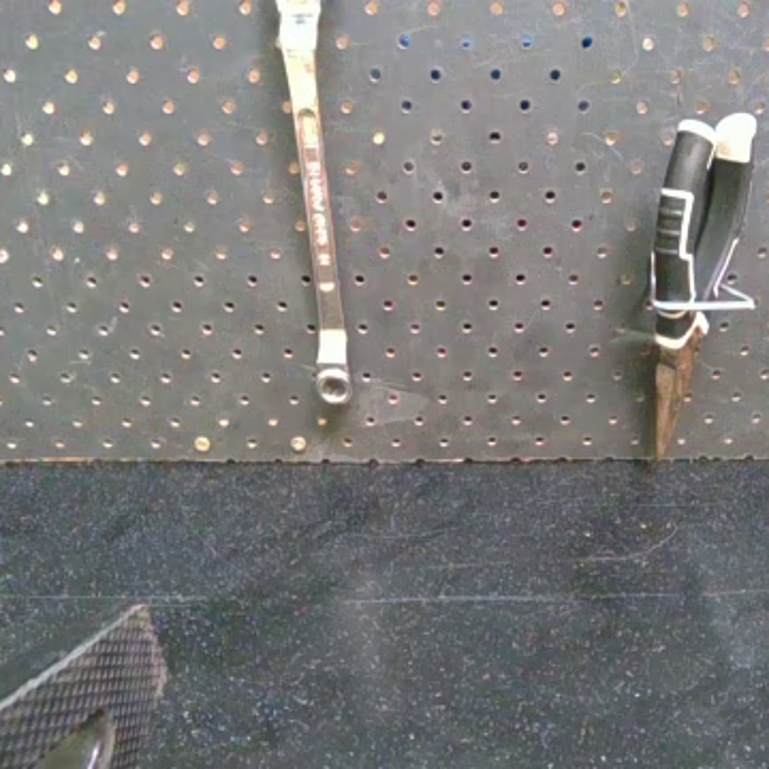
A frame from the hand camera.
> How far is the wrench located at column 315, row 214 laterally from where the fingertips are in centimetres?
8.8 to the left
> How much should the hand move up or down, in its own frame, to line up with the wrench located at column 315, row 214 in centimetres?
0.4 up
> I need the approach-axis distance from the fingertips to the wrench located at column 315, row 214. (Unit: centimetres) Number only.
23.9
